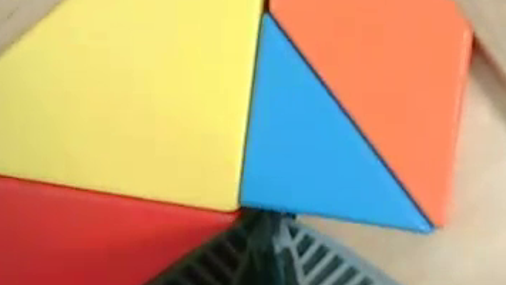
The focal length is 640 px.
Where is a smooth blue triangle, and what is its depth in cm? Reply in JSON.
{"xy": [312, 164], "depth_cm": 11.5}
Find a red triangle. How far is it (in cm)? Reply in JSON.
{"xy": [59, 254], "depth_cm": 12.4}
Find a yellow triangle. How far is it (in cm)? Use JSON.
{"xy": [123, 96], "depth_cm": 12.0}
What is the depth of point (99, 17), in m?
0.119
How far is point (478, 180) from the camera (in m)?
0.118
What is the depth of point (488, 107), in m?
0.116
